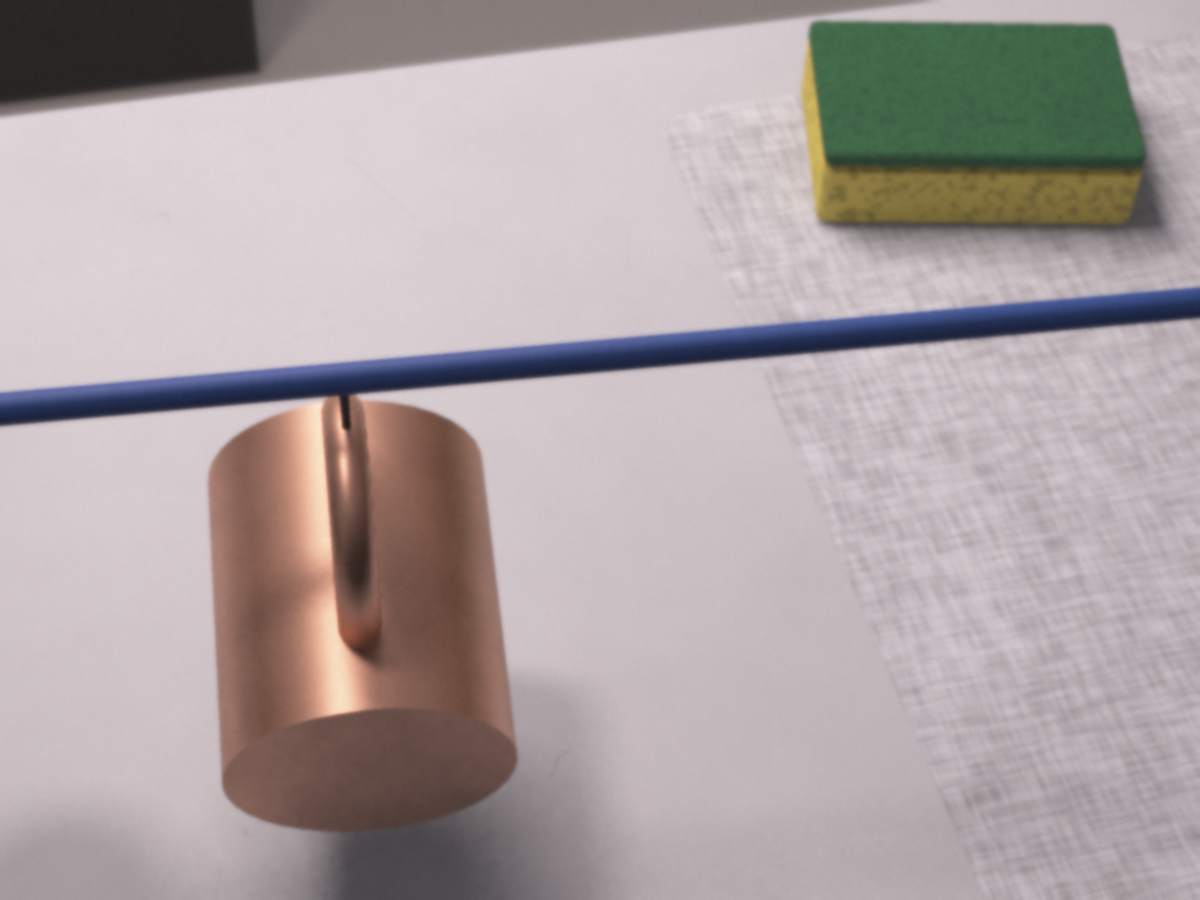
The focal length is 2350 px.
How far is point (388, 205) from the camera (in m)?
0.779
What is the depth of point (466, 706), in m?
0.534
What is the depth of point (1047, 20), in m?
0.854
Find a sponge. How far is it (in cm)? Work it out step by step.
Location: (969, 122)
Edges: (804, 120), (1138, 123)
Size in pixels = sqrt((1138 - 804)^2 + (123 - 120)^2) = 334 px
Real size: about 11.0 cm
Distance = focal length * real size / size in pixels = 2350 * 11.0 / 334 = 77.4 cm
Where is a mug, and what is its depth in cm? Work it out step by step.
Location: (357, 643)
Edges: (214, 627), (498, 599)
Size in pixels = sqrt((498 - 214)^2 + (627 - 599)^2) = 285 px
Real size: about 6.7 cm
Distance = focal length * real size / size in pixels = 2350 * 6.7 / 285 = 55.2 cm
